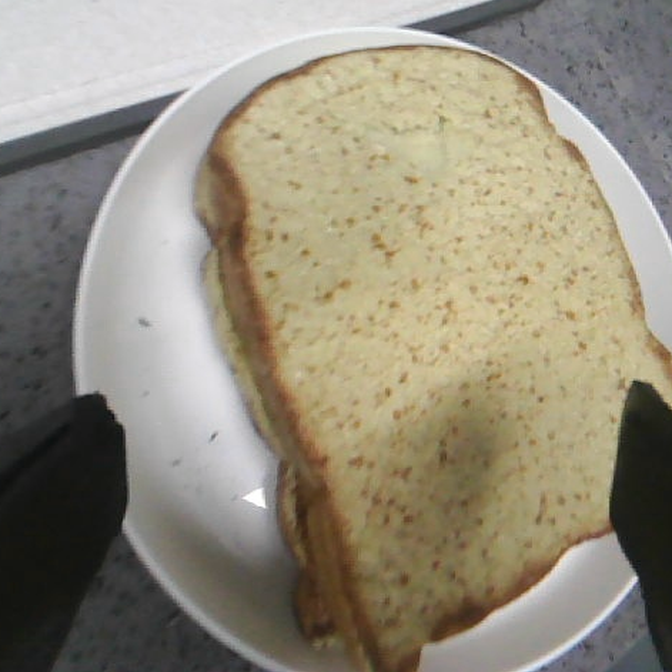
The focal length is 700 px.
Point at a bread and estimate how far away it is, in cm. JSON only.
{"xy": [425, 281], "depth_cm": 16.4}
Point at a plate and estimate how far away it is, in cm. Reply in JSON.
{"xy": [200, 527], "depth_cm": 17.0}
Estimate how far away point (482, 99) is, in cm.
18.9
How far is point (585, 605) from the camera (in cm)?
18.1
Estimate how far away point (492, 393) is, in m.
0.163
